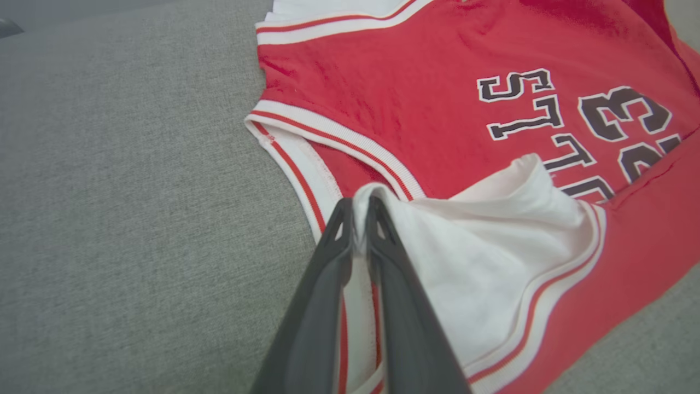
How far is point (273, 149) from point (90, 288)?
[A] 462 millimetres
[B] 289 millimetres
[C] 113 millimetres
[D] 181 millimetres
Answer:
[C] 113 millimetres
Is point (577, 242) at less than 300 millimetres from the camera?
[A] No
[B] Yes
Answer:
[B] Yes
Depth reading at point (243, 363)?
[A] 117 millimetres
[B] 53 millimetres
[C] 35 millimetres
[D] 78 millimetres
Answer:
[A] 117 millimetres
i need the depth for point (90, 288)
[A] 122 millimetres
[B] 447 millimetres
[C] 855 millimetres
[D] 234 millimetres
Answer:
[A] 122 millimetres
